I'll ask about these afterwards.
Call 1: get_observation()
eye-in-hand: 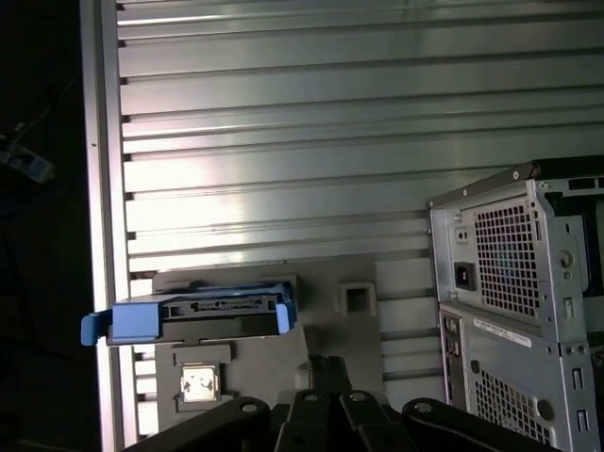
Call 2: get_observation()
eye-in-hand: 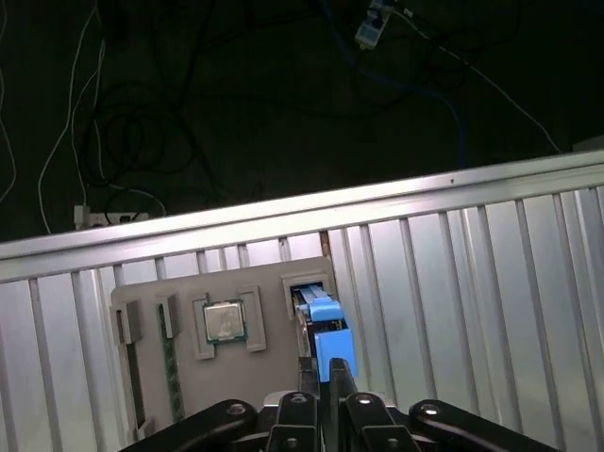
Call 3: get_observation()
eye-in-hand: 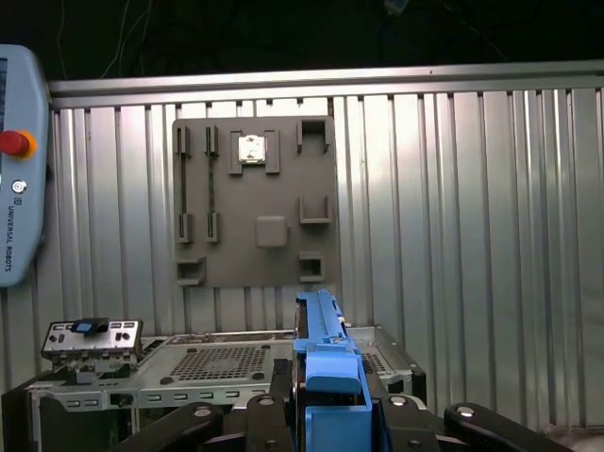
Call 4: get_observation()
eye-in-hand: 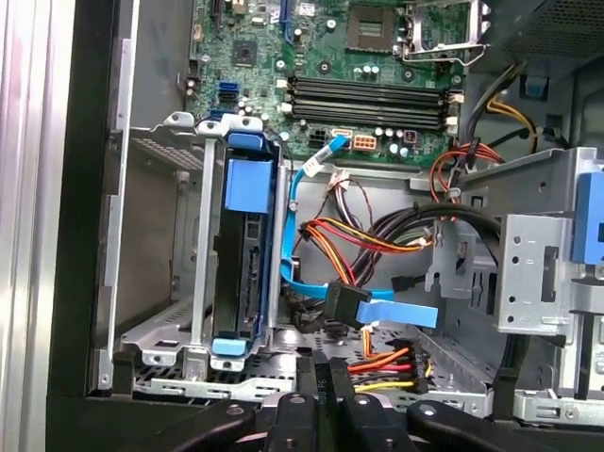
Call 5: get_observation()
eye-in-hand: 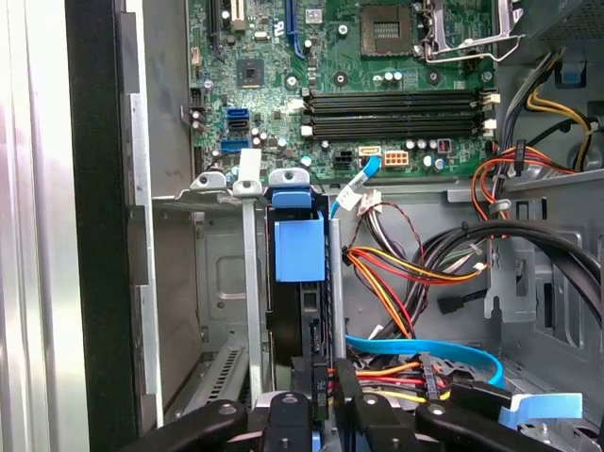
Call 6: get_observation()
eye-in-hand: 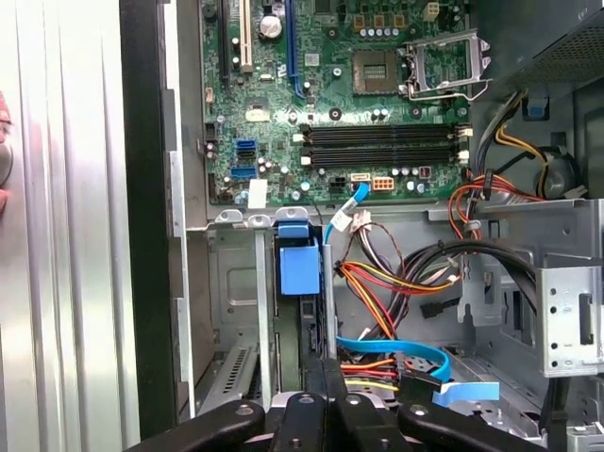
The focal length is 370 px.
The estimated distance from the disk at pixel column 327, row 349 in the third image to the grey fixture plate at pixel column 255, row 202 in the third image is 359 mm.
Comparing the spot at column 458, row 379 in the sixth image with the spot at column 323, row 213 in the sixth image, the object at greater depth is the spot at column 323, row 213 in the sixth image.
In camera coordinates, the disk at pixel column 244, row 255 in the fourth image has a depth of 195 mm.
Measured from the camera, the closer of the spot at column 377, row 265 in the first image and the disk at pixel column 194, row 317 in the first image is the disk at pixel column 194, row 317 in the first image.
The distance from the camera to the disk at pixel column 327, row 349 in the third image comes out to 131 mm.
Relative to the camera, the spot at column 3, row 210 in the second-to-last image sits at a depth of 311 mm.
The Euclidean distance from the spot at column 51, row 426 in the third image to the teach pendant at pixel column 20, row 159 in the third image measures 307 mm.
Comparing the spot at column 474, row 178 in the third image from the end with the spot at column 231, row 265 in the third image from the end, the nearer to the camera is the spot at column 231, row 265 in the third image from the end.
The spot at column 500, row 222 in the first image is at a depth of 273 mm.
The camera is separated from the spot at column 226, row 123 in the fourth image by 191 mm.
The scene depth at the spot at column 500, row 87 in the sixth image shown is 321 mm.
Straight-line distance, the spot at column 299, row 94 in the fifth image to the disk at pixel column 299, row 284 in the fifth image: 187 mm.
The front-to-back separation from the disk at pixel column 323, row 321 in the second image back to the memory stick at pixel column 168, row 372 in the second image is 111 mm.
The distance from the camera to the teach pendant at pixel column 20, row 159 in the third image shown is 444 mm.
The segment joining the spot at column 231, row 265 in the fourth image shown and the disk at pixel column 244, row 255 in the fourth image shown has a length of 9 mm.
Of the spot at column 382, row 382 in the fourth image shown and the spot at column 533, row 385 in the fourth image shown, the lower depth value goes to the spot at column 382, row 382 in the fourth image shown.
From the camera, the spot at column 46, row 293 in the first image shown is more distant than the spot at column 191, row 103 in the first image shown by 781 mm.
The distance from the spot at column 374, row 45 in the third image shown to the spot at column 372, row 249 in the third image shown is 1105 mm.
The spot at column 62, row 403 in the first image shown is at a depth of 1152 mm.
